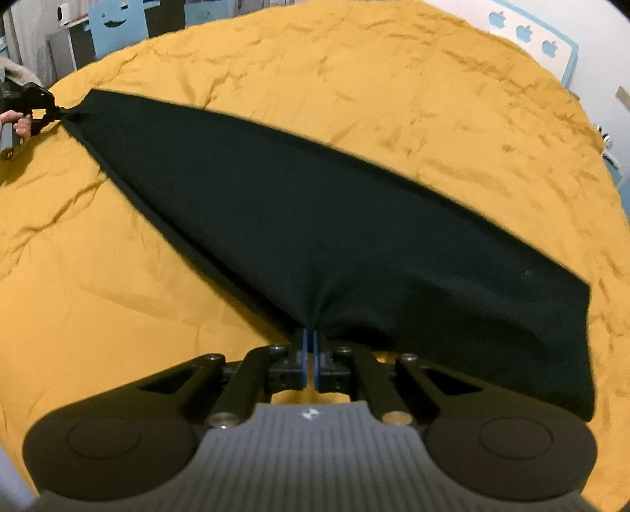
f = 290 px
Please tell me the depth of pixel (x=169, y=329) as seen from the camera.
about 18.3 cm

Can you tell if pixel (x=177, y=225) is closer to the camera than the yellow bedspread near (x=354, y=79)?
yep

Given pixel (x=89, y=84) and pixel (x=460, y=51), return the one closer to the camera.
pixel (x=89, y=84)

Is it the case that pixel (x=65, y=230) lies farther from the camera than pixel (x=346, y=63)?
nope

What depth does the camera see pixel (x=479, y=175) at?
about 36.8 cm

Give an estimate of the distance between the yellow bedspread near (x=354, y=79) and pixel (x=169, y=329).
about 59.0 cm

